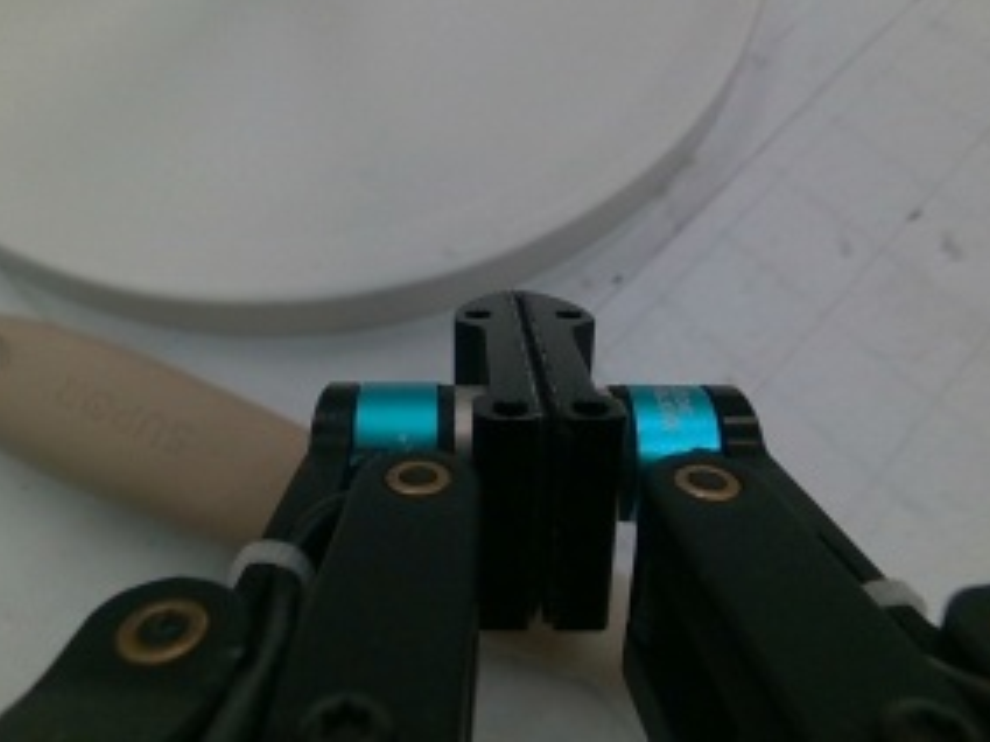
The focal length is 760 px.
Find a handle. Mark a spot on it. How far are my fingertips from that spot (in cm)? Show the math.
Where the fingertips would meet: at (509, 372), depth: about 11.4 cm
Handle: at (117, 421), depth: about 12.0 cm
Ahead = object depth - fingertip depth = 12.0 - 11.4 = 0.6 cm
Right of the fingertips: about -6.1 cm
Down from the fingertips: about 0.8 cm
Total distance = sqrt(ahead^2 + right^2 + down^2) = sqrt(0.6^2 + (-6.1)^2 + 0.8^2) = 6.2 cm
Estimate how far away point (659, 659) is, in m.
0.072
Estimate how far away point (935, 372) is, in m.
0.137
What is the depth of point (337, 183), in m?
0.144
